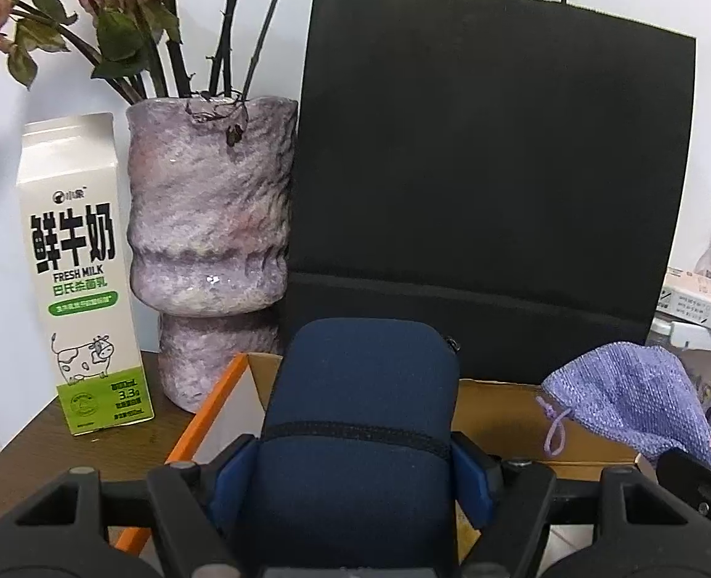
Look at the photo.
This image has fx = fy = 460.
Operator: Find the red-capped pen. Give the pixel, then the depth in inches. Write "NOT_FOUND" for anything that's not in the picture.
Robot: NOT_FOUND
Operator: Is a dark navy soft pouch visible? Write 1 for yes and 0 for no.
Robot: 1
Operator: Need depth of the tall black paper bag near (489,177) from the camera. Measure in inches. Write "NOT_FOUND" for anything that's not in the picture.
Robot: 10.6
